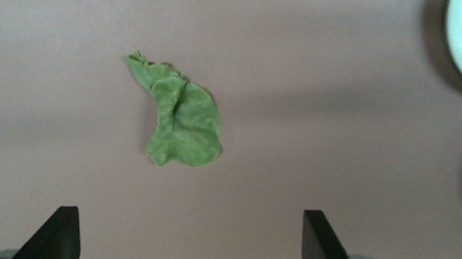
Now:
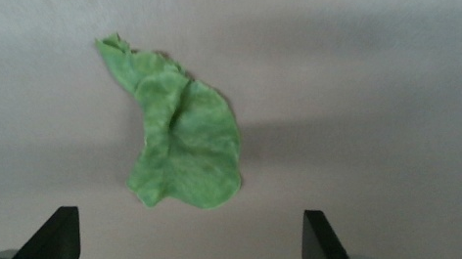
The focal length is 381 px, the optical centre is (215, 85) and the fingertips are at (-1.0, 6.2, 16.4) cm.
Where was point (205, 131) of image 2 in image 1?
[197, 115]
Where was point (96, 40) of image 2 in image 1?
[124, 55]
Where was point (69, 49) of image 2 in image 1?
[106, 61]
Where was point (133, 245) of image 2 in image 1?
[148, 192]
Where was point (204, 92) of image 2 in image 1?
[195, 90]
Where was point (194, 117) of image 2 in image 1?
[189, 106]
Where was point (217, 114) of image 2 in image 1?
[204, 104]
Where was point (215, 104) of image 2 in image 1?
[203, 97]
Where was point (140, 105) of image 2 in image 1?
[154, 98]
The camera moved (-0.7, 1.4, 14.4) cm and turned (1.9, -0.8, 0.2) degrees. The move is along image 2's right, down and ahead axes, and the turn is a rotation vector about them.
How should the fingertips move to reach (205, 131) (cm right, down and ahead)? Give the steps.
In image 1: (197, 115)
Lens distortion: small
With the camera's turn undone = (197, 115) rotated by (-1.9, 0.8, -0.2) degrees = (202, 128)
Parallax in x = 202 − 205 = -3 px, too small to triangulate
Depth ≈ 27.7 cm
Right of the camera = (x − centre x) × depth / focal length = (205 − 215) × 27.7 / 381 = -0.7 cm
Down from the camera = (y − centre y) × depth / focal length = (131 − 85) × 27.7 / 381 = 3.3 cm
From the fingertips = (right, down, depth) − fingertips = (-0.7, 3.3, 27.7) − (-1.0, 6.2, 16.4) = (0.3, -2.9, 11.3) cm
Would the fingertips close on that exact spot? no
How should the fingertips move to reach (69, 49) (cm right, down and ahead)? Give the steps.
In image 1: (106, 61)
Lens distortion: small
With the camera's turn undone = (106, 61) rotated by (-1.9, 0.8, -0.2) degrees = (112, 74)
Parallax in x = 112 − 69 = 43 px
Pixels from centre = 112 − 215 = -103 px
Depth = (focal length × move right − pixels from centre × move ahead) / parallax = (381 × (-0.7) − (-103) × 14.4) / 43 = (-266.7 − (-1483.2)) / 43 = 1216.5 / 43 = 28.3 cm
Right of the camera = (x − centre x) × depth / focal length = (69 − 215) × 28.3 / 381 = -10.8 cm
Down from the camera = (y − centre y) × depth / focal length = (49 − 85) × 28.3 / 381 = -2.7 cm
From the fingertips = (right, down, depth) − fingertips = (-10.8, -2.7, 28.3) − (-1.0, 6.2, 16.4) = (-9.8, -8.9, 11.9) cm
Would the fingertips close on that exact spot? no
